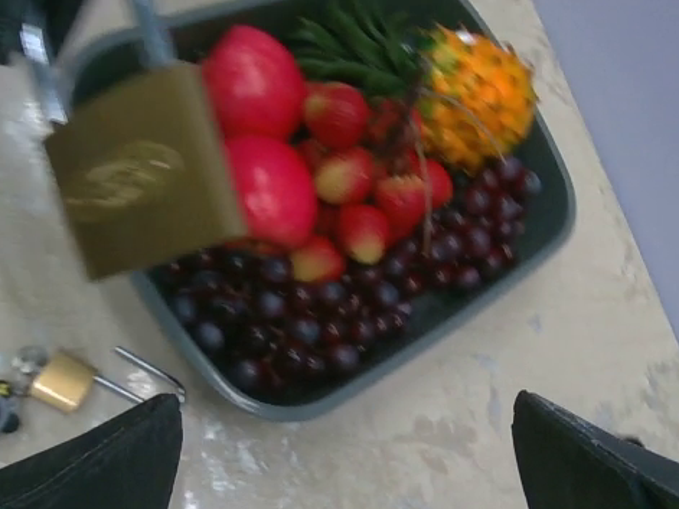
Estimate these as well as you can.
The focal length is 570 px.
Operator: Tell me how much farther the gripper must advance to line up with the fruit tray at (107,61). Give it in cm. Return JSON.
Robot: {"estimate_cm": 24.8}
Operator: quick check: the fruit tray at (107,61) left or right of the tool tip
Return JSON.
Robot: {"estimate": "left"}
